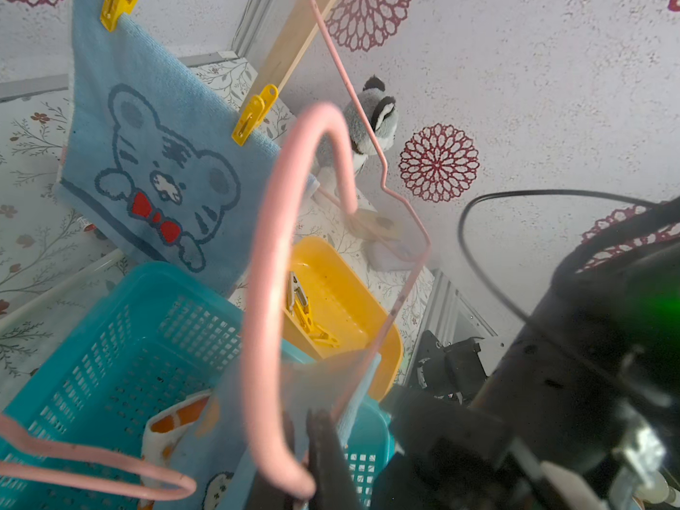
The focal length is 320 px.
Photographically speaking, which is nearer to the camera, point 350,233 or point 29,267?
point 29,267

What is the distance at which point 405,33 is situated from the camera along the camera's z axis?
0.652 meters

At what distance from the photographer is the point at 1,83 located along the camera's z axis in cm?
38.7

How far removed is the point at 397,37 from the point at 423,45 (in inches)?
2.16

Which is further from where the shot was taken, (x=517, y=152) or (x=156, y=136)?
(x=517, y=152)

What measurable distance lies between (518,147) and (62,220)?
2.552ft

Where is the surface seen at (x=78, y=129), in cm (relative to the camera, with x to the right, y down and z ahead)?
(-28.6, -12.9, 32.2)

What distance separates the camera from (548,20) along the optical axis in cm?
57.1

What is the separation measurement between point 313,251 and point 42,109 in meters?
0.429

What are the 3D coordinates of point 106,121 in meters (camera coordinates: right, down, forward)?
(-0.243, -0.130, 0.310)

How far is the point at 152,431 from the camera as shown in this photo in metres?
0.297

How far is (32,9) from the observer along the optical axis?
374 millimetres

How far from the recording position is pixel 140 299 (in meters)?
0.318

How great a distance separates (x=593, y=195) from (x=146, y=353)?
0.806m

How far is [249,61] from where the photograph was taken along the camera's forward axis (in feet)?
2.565

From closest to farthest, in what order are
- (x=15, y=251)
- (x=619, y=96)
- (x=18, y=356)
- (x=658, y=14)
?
1. (x=18, y=356)
2. (x=15, y=251)
3. (x=658, y=14)
4. (x=619, y=96)

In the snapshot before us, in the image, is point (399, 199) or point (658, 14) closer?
point (658, 14)

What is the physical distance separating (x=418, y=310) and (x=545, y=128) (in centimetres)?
40.7

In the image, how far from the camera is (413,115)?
72.3 centimetres

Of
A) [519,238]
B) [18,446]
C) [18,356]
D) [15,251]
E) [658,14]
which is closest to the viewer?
[18,446]

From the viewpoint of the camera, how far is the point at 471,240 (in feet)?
2.682

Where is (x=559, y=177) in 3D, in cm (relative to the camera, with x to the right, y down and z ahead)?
(43.1, -14.5, 68.0)

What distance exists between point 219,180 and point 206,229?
0.066m
